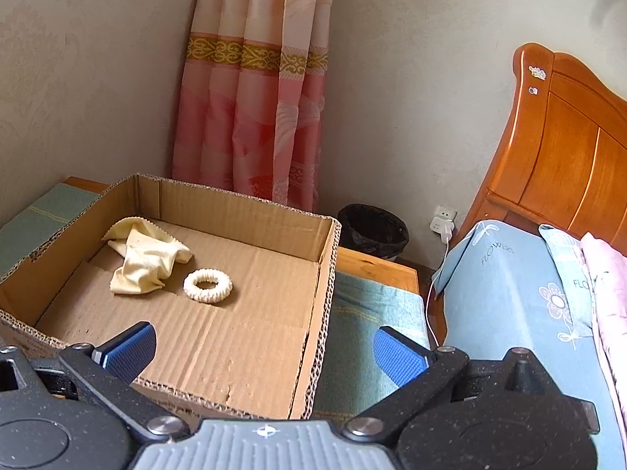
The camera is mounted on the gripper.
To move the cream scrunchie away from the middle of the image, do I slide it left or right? left
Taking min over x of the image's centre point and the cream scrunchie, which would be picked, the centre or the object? the object
